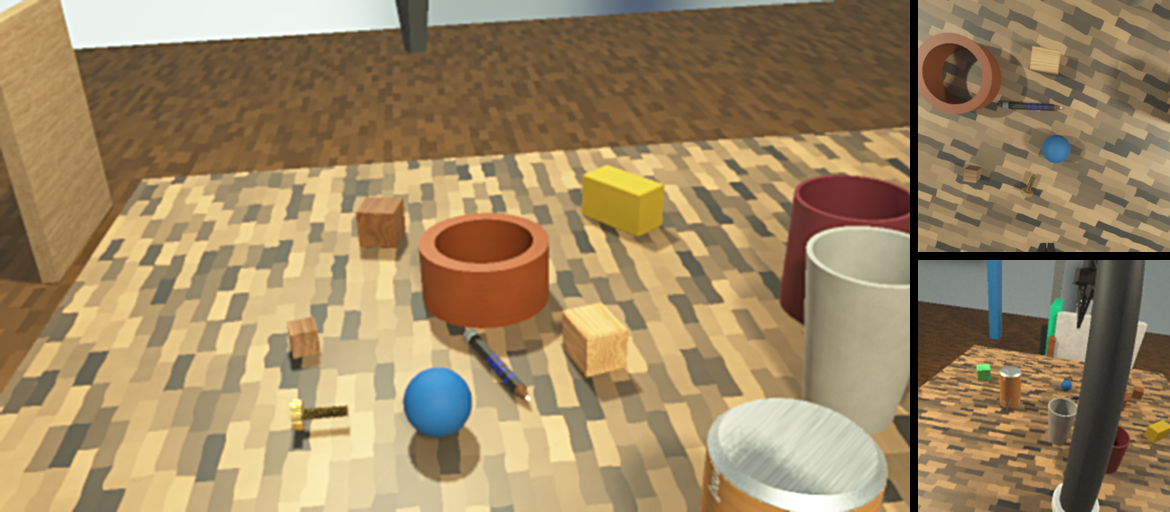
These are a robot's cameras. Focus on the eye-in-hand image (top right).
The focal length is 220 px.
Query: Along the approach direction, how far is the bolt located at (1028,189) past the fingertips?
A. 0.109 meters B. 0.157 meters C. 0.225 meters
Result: C
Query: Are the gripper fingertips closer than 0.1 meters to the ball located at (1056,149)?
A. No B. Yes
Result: A
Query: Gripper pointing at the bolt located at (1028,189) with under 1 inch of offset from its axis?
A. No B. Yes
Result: A
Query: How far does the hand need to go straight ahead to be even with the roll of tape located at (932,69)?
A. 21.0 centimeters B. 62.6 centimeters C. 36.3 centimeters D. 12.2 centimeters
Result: A
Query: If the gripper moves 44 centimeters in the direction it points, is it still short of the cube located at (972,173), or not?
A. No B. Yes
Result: A
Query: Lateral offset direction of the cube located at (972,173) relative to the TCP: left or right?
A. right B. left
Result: B
